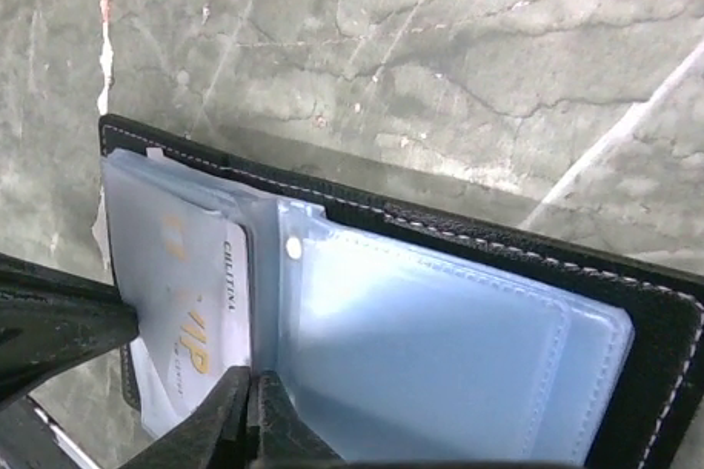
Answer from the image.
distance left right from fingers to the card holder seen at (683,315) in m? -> 0.066 right
